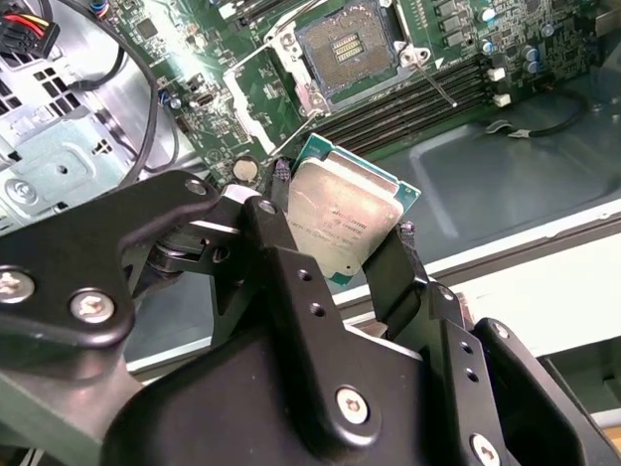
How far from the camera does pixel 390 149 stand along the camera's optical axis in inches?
12.58

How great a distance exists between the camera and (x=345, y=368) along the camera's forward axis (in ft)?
0.231

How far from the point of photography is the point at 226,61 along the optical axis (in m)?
0.283

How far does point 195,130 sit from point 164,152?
4.5cm

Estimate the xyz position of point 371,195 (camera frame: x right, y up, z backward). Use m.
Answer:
(0.022, 0.014, -0.142)

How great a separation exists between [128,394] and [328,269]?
10.5 centimetres

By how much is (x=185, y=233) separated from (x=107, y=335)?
0.047m

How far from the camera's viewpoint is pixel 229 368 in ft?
0.220

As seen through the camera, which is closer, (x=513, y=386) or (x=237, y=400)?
(x=237, y=400)

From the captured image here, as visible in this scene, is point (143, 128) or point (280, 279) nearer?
point (280, 279)

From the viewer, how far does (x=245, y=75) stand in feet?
0.946

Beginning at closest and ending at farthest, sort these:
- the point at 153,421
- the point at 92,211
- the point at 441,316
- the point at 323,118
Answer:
the point at 153,421, the point at 92,211, the point at 441,316, the point at 323,118

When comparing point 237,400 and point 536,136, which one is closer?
point 237,400

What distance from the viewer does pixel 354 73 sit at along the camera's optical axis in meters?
0.284

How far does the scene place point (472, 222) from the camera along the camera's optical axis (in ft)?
0.748

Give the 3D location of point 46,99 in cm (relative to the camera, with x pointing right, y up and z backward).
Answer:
(-18.8, 9.5, -27.4)

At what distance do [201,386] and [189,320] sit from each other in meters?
0.233

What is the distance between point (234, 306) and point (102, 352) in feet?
0.145

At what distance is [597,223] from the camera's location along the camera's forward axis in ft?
0.601

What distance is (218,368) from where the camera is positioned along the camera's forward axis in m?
0.066

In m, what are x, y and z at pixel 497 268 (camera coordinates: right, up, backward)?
(0.094, -0.018, -0.199)

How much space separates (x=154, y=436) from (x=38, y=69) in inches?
12.58

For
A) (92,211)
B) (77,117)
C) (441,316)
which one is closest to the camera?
(92,211)
